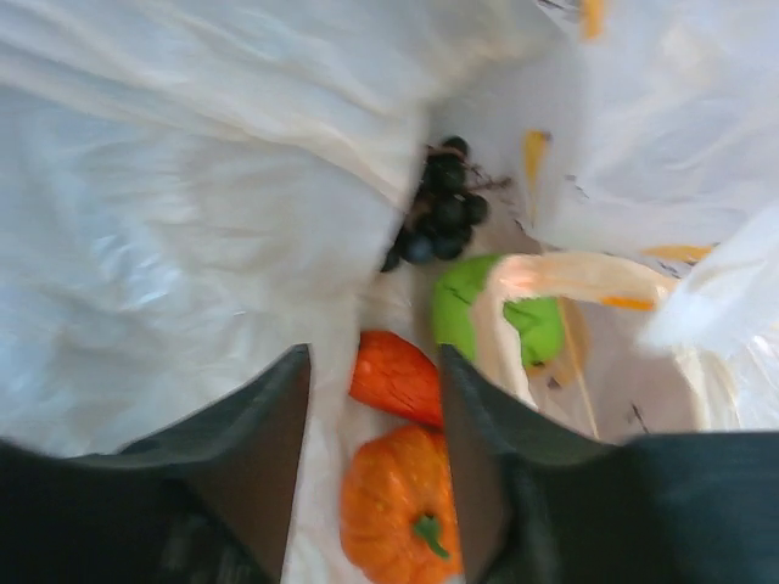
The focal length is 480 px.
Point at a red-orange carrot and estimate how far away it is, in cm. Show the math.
Pixel: (396, 374)
Edges: (390, 412), (413, 344)
Size in pixels = √((413 - 390)² + (412 - 344)²) = 72 px
Physical size ≈ 3.9 cm
Distance = focal length · physical size / size in pixels = 480 · 3.9 / 72 = 26.0 cm
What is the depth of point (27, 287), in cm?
25.5
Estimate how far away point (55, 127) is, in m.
0.27
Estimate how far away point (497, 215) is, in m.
0.30
